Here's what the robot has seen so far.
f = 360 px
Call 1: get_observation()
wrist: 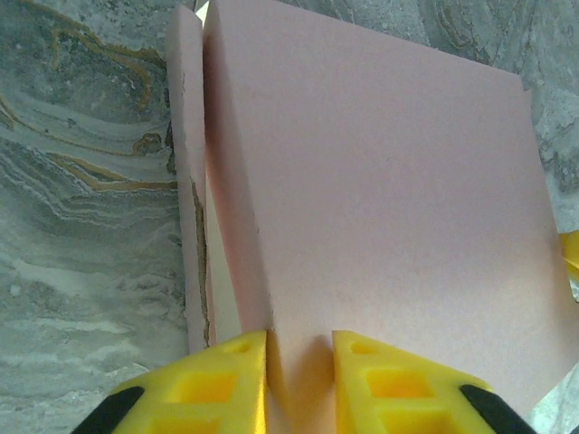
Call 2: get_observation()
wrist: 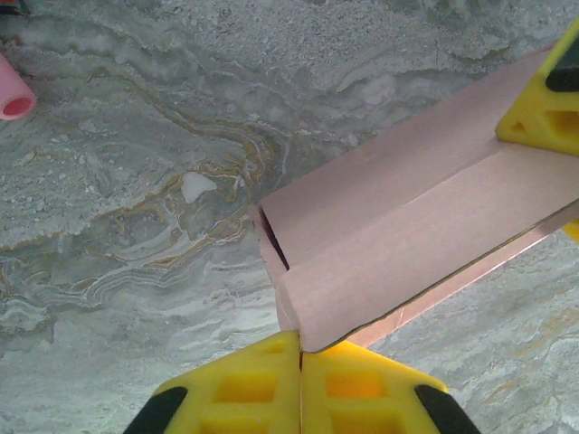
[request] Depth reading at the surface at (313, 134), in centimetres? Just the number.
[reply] 22.9
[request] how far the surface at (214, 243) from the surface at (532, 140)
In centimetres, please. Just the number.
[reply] 18.0
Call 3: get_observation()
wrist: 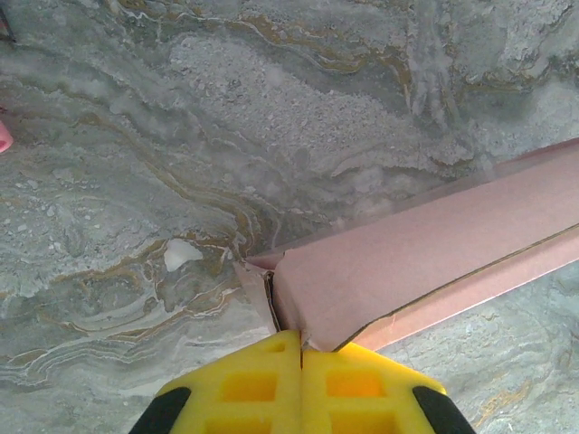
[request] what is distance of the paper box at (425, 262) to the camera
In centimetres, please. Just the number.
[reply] 9.0
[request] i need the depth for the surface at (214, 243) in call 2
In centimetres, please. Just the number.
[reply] 22.8
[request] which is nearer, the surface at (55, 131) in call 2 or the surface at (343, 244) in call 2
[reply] surface at (343, 244) in call 2
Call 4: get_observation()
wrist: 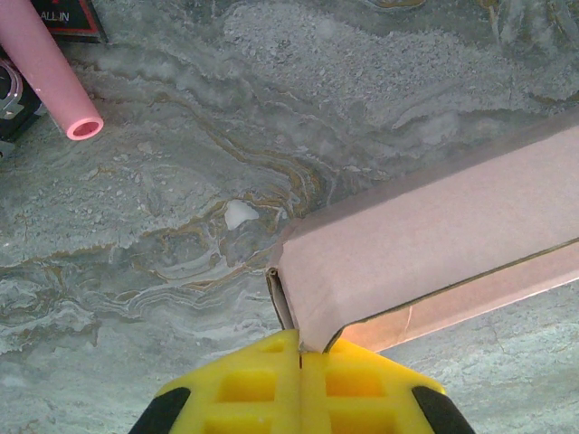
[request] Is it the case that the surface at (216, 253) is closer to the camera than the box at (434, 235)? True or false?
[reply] False.
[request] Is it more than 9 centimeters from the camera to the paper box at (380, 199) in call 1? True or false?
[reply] True.
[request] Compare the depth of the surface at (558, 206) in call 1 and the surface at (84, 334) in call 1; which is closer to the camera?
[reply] surface at (84, 334) in call 1
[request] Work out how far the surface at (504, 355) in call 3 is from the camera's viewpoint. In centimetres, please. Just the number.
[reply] 28.0
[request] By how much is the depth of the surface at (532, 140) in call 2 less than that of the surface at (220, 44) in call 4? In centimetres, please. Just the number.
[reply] 12.9
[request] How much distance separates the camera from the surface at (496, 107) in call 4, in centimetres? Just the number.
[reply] 20.9
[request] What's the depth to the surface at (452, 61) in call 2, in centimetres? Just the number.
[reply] 23.3
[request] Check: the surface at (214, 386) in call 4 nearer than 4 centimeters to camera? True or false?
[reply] False.
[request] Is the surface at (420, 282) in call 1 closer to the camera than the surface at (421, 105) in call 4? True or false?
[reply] True.
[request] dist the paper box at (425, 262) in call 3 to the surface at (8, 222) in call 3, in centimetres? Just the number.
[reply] 20.8
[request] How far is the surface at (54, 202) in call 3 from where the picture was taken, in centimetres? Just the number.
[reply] 19.2
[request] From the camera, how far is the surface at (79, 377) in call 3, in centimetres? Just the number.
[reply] 19.4
